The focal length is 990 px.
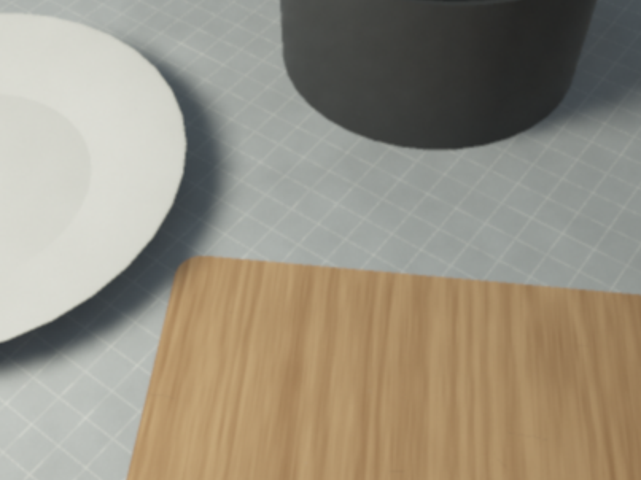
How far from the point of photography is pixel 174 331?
444mm

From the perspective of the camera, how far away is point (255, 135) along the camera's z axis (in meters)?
0.523

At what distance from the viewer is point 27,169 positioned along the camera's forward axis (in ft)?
1.640

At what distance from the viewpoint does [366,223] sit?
48.6 centimetres

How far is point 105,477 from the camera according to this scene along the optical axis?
0.399 meters

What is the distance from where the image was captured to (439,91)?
1.589 feet

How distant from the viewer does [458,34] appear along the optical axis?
456 millimetres
